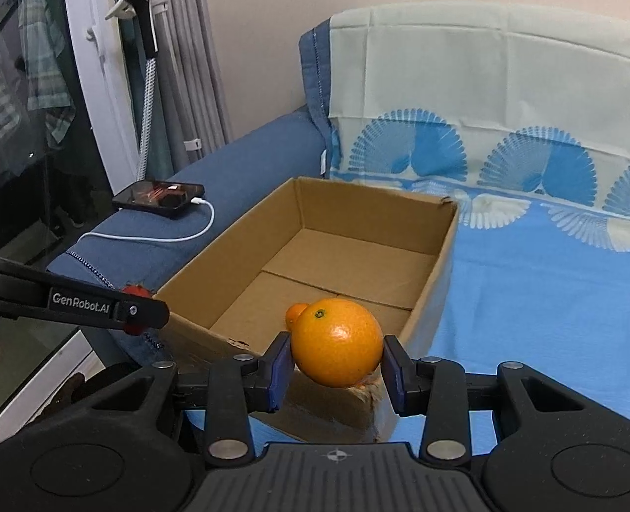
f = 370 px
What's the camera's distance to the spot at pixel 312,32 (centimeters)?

~77.3 centimeters.

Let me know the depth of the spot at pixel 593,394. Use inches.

~13.3 inches.

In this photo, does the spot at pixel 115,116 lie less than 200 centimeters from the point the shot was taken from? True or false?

True.

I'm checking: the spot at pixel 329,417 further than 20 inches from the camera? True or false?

False.

